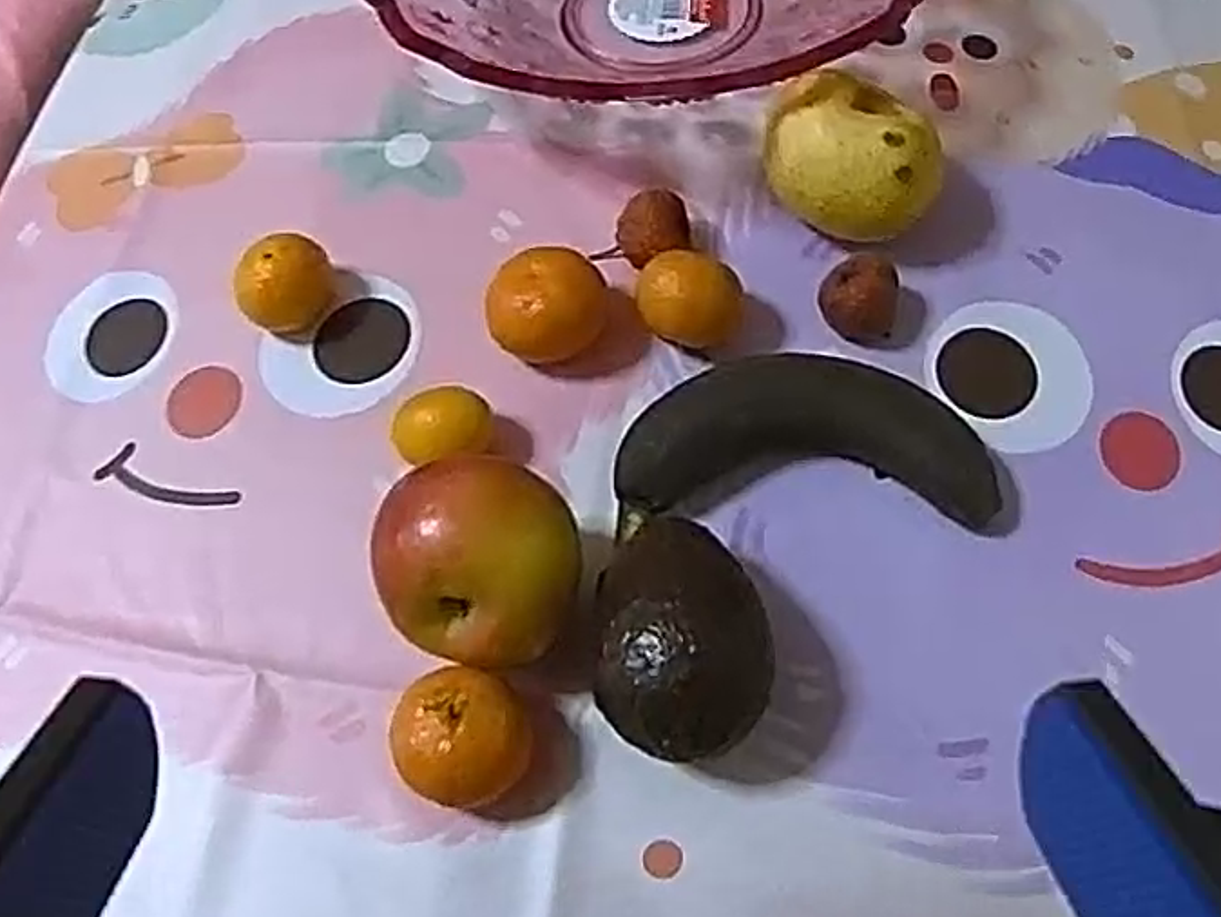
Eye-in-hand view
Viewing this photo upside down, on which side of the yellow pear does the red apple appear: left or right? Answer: right
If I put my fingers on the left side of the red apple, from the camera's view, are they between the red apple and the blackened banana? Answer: no
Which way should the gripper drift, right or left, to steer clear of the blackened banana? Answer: left
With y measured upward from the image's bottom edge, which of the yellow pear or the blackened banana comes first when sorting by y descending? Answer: the yellow pear
